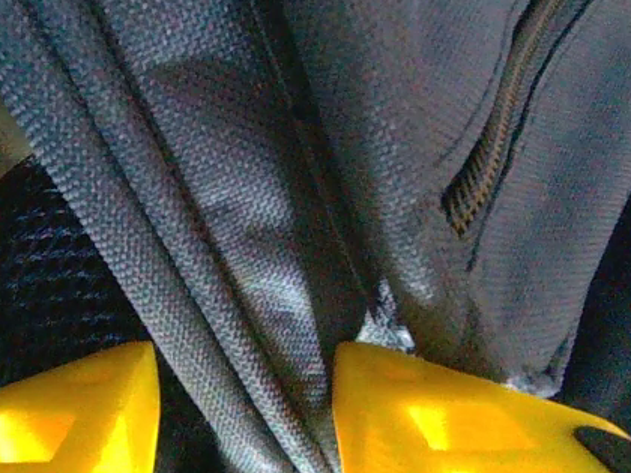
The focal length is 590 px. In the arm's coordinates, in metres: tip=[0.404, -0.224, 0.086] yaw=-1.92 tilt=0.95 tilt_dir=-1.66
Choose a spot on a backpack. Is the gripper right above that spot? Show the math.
Backpack: pixel (254, 81)
Where the gripper would land: (247, 368)
Gap right in the image ≈ -0.006 m
Gap up in the image ≈ 0.047 m
Image right, in the arm's axes = (cos(yaw), sin(yaw)) = (cos(-1.92), sin(-1.92)) = (-0.342, -0.940)
Image up, in the arm's axes = (-sin(yaw), cos(yaw)) = (0.940, -0.342)
Move = gap right · image right + gap up · image up = -0.006 · (-0.342, -0.940) + 0.047 · (0.940, -0.342) = (0.046, -0.010) m
Goal = tip + move = (0.404, -0.224) + (0.046, -0.010) = (0.450, -0.234) m
Length of the move = √(0.046² + (-0.010)²) = 0.047 m
Lined up (within 0.02 m)? 0.047 ≥ 0.02, so no
